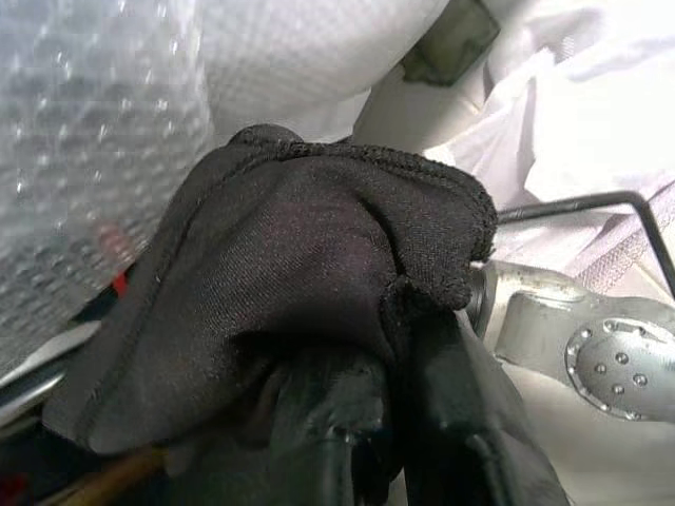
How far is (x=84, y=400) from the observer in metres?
0.098

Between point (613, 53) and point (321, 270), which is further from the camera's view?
point (613, 53)

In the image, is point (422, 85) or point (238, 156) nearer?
point (238, 156)

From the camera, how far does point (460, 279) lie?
0.071 m

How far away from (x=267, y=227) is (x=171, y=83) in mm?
76

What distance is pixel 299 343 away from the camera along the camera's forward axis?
0.228ft

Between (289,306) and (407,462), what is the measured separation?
0.029 meters

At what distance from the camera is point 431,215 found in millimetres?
72

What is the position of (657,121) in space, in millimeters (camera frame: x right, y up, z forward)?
(242, 100, 325)

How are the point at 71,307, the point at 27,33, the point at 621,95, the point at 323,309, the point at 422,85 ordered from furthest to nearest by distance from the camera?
the point at 422,85
the point at 621,95
the point at 71,307
the point at 27,33
the point at 323,309

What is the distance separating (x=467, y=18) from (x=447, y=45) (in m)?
0.034

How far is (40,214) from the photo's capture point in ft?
0.403

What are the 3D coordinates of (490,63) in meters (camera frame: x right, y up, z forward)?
(0.165, 0.206, 0.465)

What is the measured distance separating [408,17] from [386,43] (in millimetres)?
22

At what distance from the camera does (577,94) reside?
1.133 ft

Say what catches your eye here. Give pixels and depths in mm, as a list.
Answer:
- black garment (295, 274): 65 mm

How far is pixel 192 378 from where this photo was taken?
6.9 centimetres

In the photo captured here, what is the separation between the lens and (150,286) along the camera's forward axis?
9.6 cm
